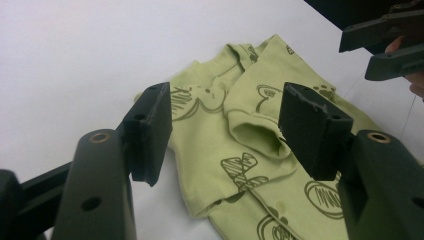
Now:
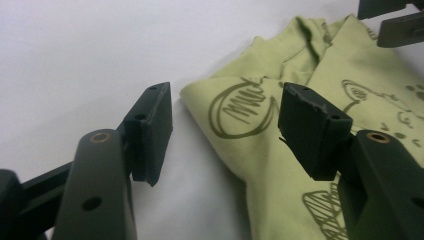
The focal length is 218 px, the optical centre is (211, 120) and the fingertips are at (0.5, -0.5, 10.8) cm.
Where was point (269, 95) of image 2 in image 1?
[195, 97]
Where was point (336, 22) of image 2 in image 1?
[262, 43]
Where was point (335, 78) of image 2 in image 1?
[253, 84]
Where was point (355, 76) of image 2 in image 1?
[270, 81]
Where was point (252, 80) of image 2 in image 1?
[183, 88]
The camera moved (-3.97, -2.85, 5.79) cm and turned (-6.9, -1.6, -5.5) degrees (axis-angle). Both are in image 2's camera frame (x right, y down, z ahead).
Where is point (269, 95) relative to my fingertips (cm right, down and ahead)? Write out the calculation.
In image 1: (195, 97)
Lens distortion: small
Without the rotation = (195, 97) rotated by (6.9, 1.6, 5.5) degrees = (204, 69)
Parallax in x = 204 - 269 = -65 px
Pixels from centre = 204 - 211 = -7 px
Depth = (focal length * move right - pixels from centre * move ahead) / parallax = (218 * (-3.97) - (-7) * 5.79) / (-65) = (-865.46 - (-40.53)) / (-65) = -824.93 / (-65) = 12.7 cm
Right of the camera = (x - centre x) * depth / focal length = (269 - 211) * 12.7 / 218 = 3.4 cm
Down from the camera = (y - centre y) * depth / focal length = (95 - 120) * 12.7 / 218 = -1.5 cm
From the fingertips = (right, down, depth) - fingertips = (3.4, -1.5, 12.7) - (0.5, -0.5, 10.8) = (2.9, -1.0, 1.9) cm
Would closing now pinch that exact spot? no
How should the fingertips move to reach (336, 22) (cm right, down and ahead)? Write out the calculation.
In image 1: (262, 43)
Lens distortion: small
Without the rotation = (262, 43) rotated by (6.9, 1.6, 5.5) degrees = (280, 17)
Parallax in x = 280 - 336 = -56 px
Pixels from centre = 280 - 211 = 69 px
Depth = (focal length * move right - pixels from centre * move ahead) / parallax = (218 * (-3.97) - 69 * 5.79) / (-56) = (-865.46 - 399.51) / (-56) = -1264.97 / (-56) = 22.6 cm
Right of the camera = (x - centre x) * depth / focal length = (336 - 211) * 22.6 / 218 = 13.0 cm
Down from the camera = (y - centre y) * depth / focal length = (22 - 120) * 22.6 / 218 = -10.2 cm
From the fingertips = (right, down, depth) - fingertips = (13.0, -10.2, 22.6) - (0.5, -0.5, 10.8) = (12.5, -9.7, 11.8) cm
Would closing now pinch that exact spot? no
